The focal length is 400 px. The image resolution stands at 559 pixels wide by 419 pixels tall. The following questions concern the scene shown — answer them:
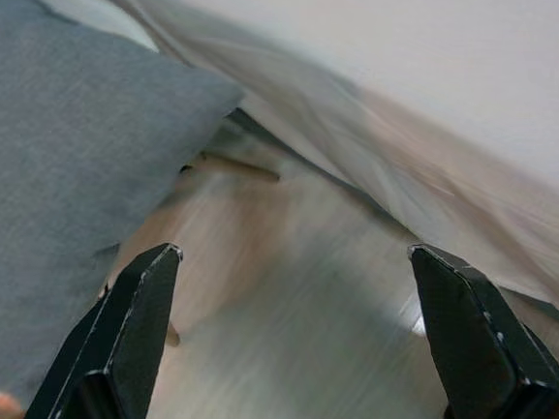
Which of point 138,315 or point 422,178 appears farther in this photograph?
point 422,178

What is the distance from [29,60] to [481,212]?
0.322 metres

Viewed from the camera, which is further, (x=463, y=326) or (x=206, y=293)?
(x=206, y=293)

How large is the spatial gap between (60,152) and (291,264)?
590 millimetres

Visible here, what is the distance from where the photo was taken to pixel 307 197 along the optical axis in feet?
2.468

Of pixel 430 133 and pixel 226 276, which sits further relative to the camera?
pixel 226 276

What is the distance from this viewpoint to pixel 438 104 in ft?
0.775

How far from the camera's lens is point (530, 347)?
7.1cm

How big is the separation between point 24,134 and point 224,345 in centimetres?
67.0

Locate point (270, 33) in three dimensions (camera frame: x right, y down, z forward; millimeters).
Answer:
(-6, -125, 277)

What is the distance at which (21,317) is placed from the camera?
0.757ft

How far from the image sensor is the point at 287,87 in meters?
0.319

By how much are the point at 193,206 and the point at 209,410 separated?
1.351 ft

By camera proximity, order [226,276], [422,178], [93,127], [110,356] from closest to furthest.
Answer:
[110,356], [93,127], [422,178], [226,276]

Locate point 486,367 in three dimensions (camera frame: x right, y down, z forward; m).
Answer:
(0.039, 0.030, 0.075)

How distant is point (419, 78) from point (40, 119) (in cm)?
22.8

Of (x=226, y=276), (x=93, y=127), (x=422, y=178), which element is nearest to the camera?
(x=93, y=127)

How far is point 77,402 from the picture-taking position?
0.064 meters

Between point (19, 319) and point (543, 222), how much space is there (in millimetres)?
330

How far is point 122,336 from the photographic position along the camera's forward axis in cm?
7.2

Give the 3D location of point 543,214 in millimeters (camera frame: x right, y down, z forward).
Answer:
(164, 3, 246)

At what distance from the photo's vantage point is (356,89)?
26.0cm

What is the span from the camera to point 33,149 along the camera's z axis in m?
0.221
